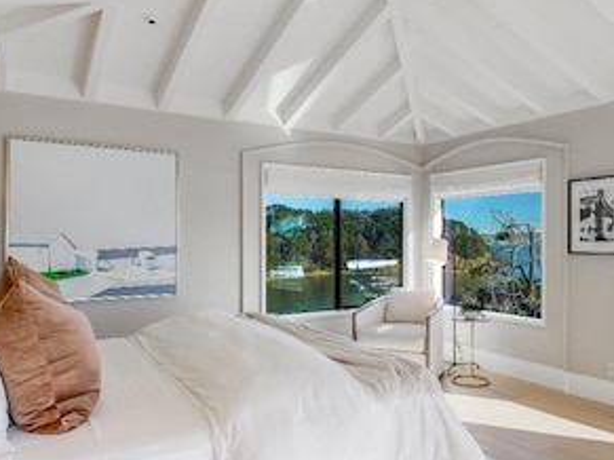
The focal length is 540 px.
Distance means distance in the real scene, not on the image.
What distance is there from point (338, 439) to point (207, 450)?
430 mm

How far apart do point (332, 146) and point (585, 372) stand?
3185mm

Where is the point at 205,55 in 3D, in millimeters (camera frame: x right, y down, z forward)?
(-745, -1344, 4267)

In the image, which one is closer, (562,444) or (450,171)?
(562,444)

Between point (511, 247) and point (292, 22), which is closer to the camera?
point (292, 22)

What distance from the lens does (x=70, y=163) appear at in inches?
175

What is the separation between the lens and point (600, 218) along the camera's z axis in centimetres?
422

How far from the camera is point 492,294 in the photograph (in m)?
5.48

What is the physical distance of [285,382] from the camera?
1.96 m

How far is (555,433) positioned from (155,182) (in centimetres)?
367

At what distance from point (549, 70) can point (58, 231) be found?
13.3 feet

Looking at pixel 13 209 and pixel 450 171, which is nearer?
pixel 13 209

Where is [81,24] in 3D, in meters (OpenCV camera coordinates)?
(-1.50, -1.40, 3.84)

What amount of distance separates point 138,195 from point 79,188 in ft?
1.45

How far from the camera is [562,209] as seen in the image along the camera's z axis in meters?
4.54

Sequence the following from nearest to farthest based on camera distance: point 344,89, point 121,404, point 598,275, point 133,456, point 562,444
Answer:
point 133,456, point 121,404, point 562,444, point 598,275, point 344,89

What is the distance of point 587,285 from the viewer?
4337 millimetres

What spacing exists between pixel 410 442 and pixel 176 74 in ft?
10.6

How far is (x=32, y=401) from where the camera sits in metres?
1.81

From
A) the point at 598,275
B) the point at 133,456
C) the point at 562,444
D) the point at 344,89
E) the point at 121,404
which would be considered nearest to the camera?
the point at 133,456

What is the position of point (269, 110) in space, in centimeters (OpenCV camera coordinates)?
(-32, -113, 519)

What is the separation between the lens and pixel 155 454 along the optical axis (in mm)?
1673

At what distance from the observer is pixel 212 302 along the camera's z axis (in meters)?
4.98
